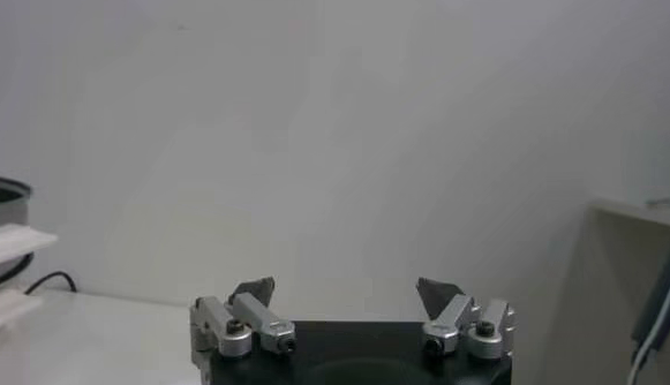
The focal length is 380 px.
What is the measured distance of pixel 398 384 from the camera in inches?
4.97

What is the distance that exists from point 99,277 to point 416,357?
0.674 m

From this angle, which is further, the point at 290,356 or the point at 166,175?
the point at 166,175

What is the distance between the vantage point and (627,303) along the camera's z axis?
625mm

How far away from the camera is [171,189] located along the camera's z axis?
63.1cm

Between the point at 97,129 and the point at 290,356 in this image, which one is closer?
the point at 290,356

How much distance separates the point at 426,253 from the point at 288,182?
253 mm

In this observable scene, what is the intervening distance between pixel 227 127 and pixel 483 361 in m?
0.553

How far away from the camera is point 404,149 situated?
24.00 inches

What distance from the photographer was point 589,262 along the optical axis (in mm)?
623

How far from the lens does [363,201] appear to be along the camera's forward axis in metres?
0.622

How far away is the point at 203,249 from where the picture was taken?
640 millimetres

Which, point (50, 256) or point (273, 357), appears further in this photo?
point (50, 256)

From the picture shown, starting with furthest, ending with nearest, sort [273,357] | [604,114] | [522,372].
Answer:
[522,372]
[604,114]
[273,357]

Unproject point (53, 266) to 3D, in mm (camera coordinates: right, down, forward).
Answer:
(-489, 129, 649)

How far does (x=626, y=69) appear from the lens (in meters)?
0.582

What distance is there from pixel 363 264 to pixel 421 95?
11.28 inches

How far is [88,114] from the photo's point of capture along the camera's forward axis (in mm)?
621

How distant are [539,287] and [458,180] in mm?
227

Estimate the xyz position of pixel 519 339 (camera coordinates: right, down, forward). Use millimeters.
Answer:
(313, 249, 645)

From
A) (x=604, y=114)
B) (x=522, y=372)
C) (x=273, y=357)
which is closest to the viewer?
(x=273, y=357)

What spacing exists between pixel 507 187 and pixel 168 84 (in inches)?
22.35

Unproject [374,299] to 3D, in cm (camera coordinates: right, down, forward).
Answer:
(6.6, 17.9, 64.1)
